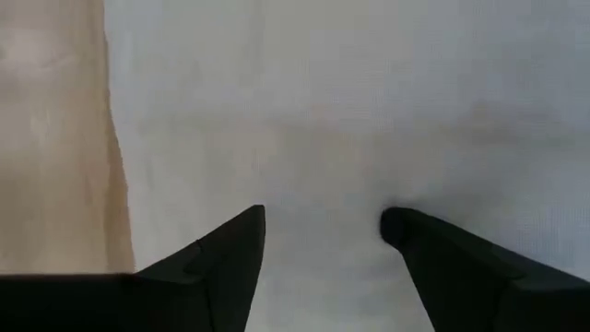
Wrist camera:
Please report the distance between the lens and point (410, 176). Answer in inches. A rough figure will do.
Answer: 4 inches
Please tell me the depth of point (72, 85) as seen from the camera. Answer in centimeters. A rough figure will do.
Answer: 13 centimeters
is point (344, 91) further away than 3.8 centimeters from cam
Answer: yes
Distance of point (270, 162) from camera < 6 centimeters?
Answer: no
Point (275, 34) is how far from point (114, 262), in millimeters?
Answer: 132 millimeters
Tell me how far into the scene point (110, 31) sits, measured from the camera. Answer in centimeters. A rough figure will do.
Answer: 12 centimeters
